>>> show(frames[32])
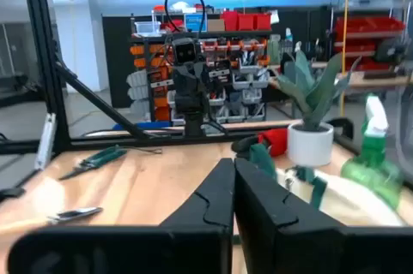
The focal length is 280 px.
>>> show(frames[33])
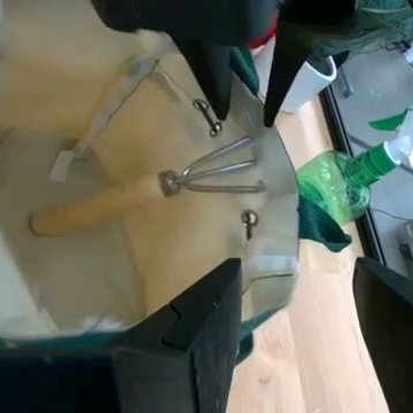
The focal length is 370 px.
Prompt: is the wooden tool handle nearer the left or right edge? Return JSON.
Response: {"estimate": "left"}

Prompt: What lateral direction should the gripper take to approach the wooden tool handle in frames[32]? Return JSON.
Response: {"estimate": "left"}

